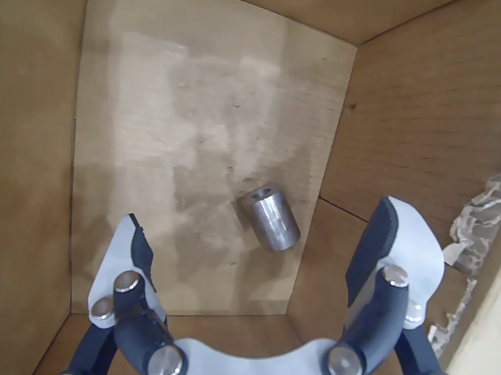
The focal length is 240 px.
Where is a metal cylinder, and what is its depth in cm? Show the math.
Location: (270, 221)
Edge pixels: (256, 188), (286, 249)
Size in pixels = sqrt((286 - 256)**2 + (249 - 188)**2) = 68 px
Physical size ~ 5.9 cm
Depth = focal length * physical size / size in pixels = 240 * 5.9 / 68 = 20.8 cm
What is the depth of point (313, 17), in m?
0.185
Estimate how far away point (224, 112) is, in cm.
20.0
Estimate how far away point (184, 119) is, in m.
0.193
